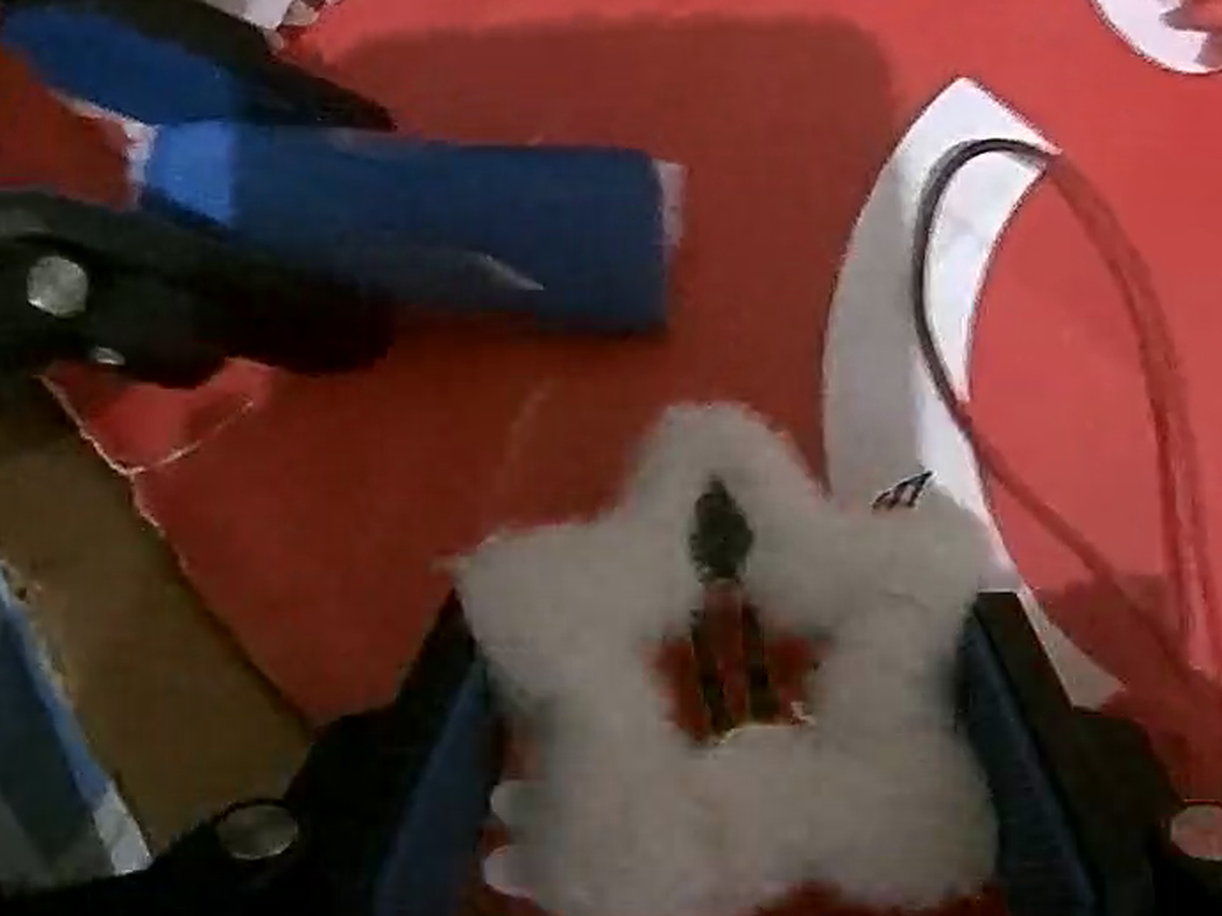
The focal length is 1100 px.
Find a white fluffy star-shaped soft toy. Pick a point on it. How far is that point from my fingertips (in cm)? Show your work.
Where the fingertips would meet: pixel (734, 645), depth ~ 12.9 cm
White fluffy star-shaped soft toy: pixel (649, 832), depth ~ 9.3 cm
Forward = object depth - fingertip depth = 9.3 - 12.9 = -3.6 cm
Right of the fingertips ~ -0.8 cm
Down from the fingertips ~ 0.8 cm
Straight-line distance = sqrt(forward**2 + right**2 + down**2) = sqrt((-3.6)**2 + (-0.8)**2 + 0.8**2) = 3.8 cm
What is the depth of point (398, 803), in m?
0.080
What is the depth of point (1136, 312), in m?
0.152
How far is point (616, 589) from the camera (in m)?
0.113
